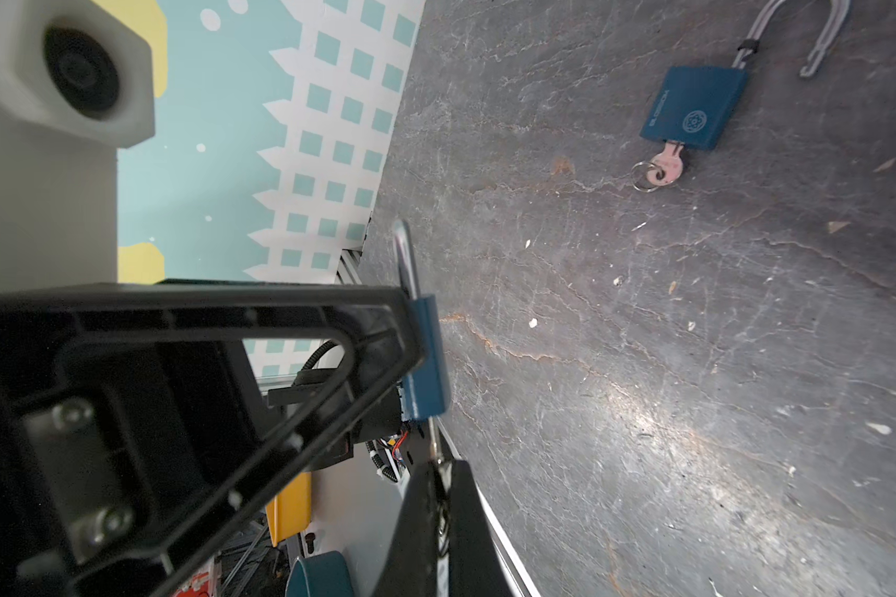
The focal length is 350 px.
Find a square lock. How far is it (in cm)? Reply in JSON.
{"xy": [700, 91], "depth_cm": 17.8}
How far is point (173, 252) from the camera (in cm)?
51.1
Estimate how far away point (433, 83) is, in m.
0.412
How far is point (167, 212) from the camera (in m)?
0.483
